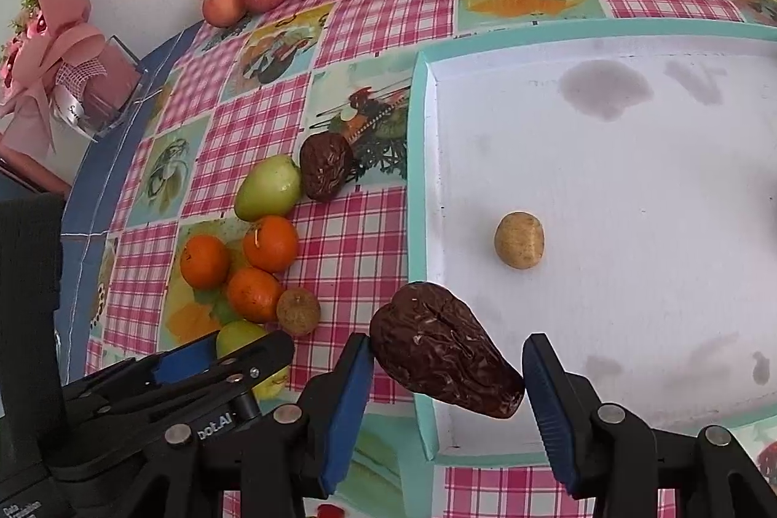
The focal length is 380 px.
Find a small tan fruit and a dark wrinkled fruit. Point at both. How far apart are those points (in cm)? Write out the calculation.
Small tan fruit: pixel (519, 239), depth ≈ 16.8 cm
Dark wrinkled fruit: pixel (444, 357), depth ≈ 10.3 cm
Gap across the image ≈ 4.8 cm
Depth gap = 16.8 - 10.3 = 6.5 cm
Total distance = sqrt(gap across the image^2 + depth gap^2) = sqrt(4.8^2 + 6.5^2) = 8.1 cm
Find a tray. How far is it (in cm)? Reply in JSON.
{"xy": [420, 168], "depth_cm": 19.3}
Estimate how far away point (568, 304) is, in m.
0.173
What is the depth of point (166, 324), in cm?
24.0
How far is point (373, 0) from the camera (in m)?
0.305
